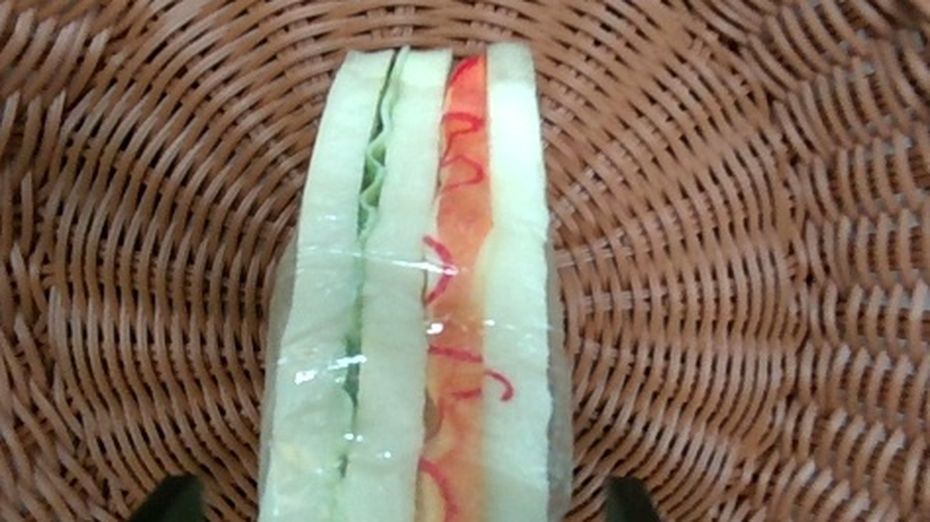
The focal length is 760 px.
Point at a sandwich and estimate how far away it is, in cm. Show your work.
Location: (414, 381)
Edges: (274, 368), (565, 398)
Apparent size = sqrt((565 - 274)**2 + (398 - 368)**2) = 293 px
True size ~ 5.3 cm
Depth = focal length * true size / apparent size = 760 * 5.3 / 293 = 13.7 cm
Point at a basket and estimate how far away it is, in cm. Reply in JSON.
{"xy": [69, 163], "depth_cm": 20.6}
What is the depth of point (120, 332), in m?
0.214
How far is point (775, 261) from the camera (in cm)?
21.5
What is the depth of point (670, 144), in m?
0.206
